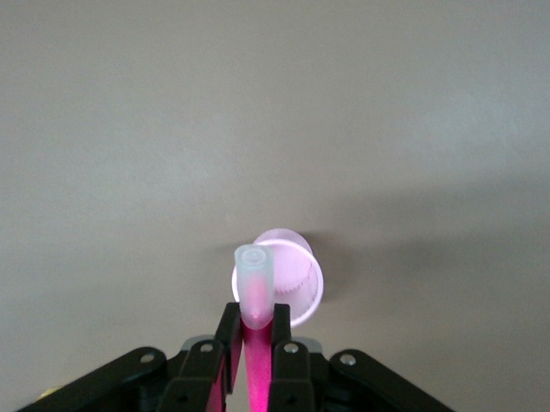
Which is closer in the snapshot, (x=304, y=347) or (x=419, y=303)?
(x=304, y=347)

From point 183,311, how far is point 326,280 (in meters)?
0.189

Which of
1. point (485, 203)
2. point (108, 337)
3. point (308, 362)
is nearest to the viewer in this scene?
point (308, 362)

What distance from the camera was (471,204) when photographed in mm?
408

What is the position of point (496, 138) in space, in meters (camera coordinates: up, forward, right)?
(0.081, 0.402, 0.269)

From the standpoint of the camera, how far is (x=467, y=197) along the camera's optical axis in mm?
408

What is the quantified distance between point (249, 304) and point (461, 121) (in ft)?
1.244

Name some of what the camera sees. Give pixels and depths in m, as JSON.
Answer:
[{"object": "pink marker", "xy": [255, 285], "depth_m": 0.139}]

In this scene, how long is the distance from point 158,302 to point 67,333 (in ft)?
0.440

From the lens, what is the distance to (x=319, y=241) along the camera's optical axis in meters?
0.420

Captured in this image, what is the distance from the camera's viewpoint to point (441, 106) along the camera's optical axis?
0.403 metres

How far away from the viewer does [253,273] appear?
13.7 cm

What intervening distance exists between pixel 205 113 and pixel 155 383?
1.175 ft

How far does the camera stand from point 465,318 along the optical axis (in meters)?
0.417

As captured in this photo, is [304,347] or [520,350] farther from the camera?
[520,350]

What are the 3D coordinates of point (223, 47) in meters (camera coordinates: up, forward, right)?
(0.194, 0.411, -0.062)

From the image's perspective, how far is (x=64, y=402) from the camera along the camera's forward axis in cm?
9.0

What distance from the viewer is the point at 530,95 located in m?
0.397
